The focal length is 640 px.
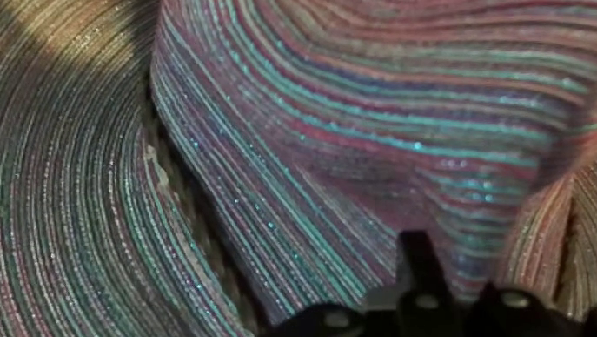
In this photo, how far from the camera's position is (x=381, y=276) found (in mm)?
172

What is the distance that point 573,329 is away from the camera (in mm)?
116

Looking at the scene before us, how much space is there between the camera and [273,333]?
115 mm

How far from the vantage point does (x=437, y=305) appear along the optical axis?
0.409 feet

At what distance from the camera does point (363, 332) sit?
0.392ft

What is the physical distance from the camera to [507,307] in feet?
0.403

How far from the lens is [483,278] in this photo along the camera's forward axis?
0.140m

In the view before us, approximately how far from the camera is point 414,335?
109 mm

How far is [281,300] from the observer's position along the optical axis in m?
0.182
